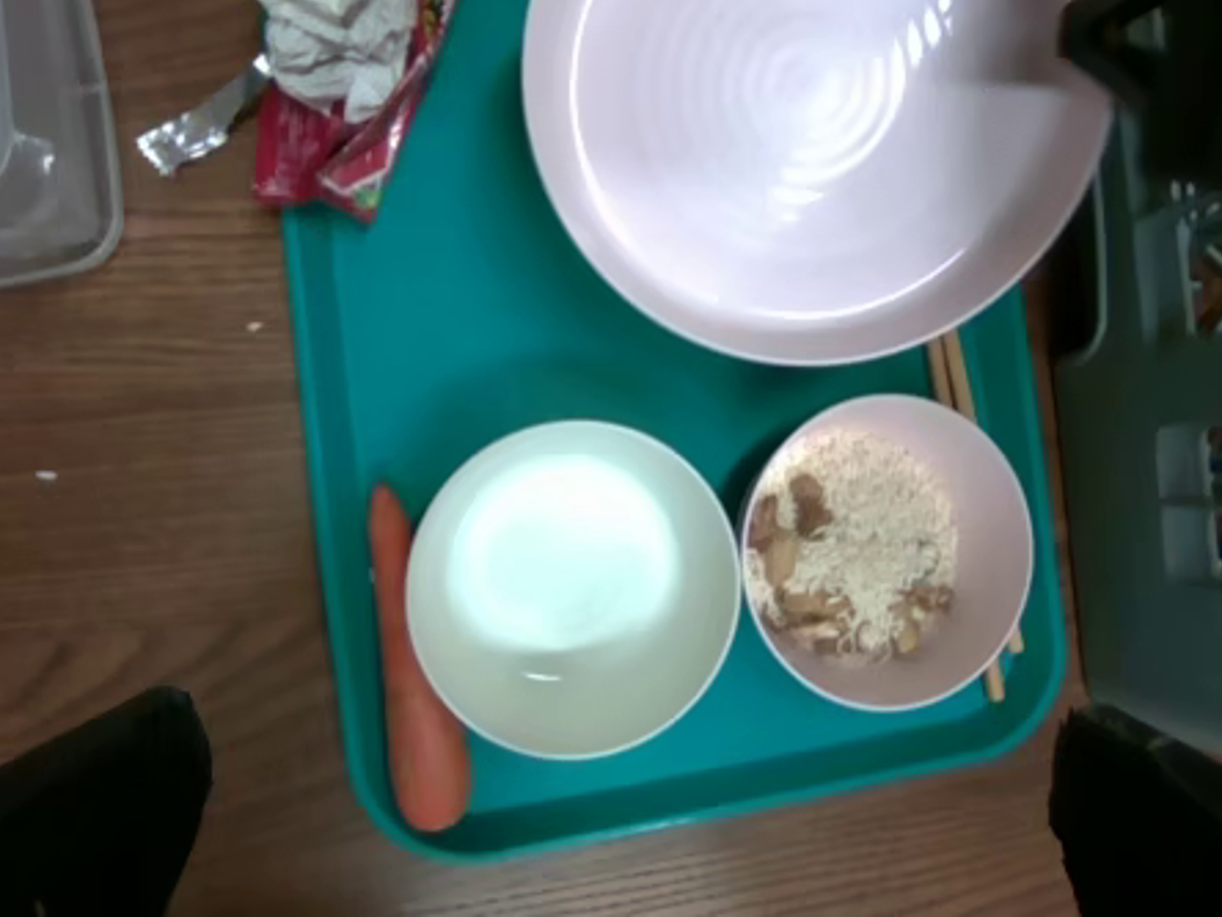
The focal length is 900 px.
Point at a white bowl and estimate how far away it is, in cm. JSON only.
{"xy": [571, 554], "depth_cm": 35.8}
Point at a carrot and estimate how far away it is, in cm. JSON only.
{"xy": [425, 733], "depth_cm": 32.7}
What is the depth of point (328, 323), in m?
0.348
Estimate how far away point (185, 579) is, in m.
0.341
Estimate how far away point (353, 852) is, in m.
0.347
